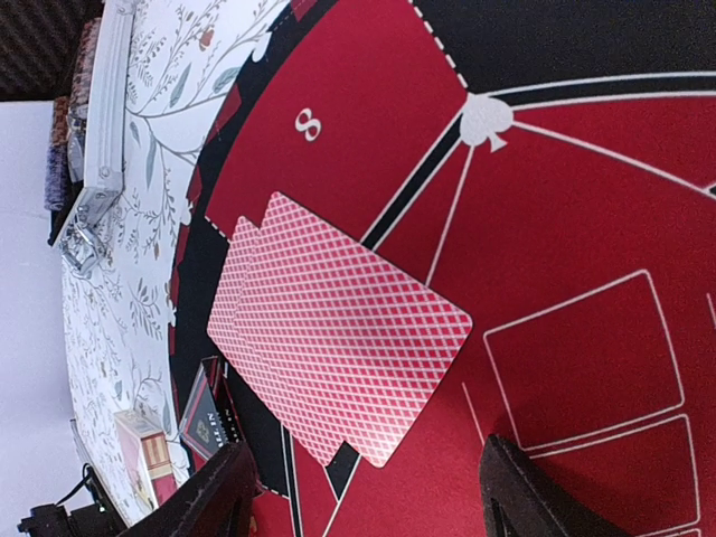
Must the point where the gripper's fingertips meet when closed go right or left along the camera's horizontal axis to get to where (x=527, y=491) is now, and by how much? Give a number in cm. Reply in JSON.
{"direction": "right", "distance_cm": 3.3}

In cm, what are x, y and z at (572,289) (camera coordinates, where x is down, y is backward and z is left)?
(0.5, -8.1, -5.1)

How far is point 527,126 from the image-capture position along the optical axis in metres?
0.086

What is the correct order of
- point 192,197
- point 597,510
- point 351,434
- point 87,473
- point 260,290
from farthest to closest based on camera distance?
point 87,473 > point 192,197 > point 260,290 > point 351,434 > point 597,510

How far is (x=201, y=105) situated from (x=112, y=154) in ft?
0.415

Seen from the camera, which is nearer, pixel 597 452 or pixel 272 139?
pixel 597 452

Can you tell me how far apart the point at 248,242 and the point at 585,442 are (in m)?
0.137

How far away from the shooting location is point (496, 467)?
0.082 m

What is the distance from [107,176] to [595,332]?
0.308m

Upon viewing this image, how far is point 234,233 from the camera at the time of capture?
0.157 metres

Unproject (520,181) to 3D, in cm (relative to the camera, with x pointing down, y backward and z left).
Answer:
(-2.1, -8.8, -4.0)

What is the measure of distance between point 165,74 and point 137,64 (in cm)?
7.7

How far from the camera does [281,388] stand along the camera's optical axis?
14.3 centimetres

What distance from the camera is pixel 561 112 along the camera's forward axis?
8.0 centimetres

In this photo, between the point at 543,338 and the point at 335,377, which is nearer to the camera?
the point at 543,338

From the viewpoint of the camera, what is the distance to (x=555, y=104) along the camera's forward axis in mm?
81

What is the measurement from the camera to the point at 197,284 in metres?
0.177

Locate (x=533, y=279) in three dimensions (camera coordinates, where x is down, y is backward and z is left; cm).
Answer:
(0.3, -8.7, -4.2)

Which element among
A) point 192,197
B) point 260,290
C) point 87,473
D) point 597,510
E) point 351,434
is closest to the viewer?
point 597,510

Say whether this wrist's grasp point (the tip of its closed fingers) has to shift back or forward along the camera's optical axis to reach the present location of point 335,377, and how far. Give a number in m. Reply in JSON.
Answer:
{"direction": "forward", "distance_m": 0.032}

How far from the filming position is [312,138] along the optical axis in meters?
0.128

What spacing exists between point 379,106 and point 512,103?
4.2cm

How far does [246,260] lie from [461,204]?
0.092 m

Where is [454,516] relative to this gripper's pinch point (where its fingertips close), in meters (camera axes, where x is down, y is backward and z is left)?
(0.026, -0.007, -0.028)

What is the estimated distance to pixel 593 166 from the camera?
0.251 ft

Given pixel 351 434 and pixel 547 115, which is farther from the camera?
pixel 351 434

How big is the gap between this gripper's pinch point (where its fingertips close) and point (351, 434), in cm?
3.0
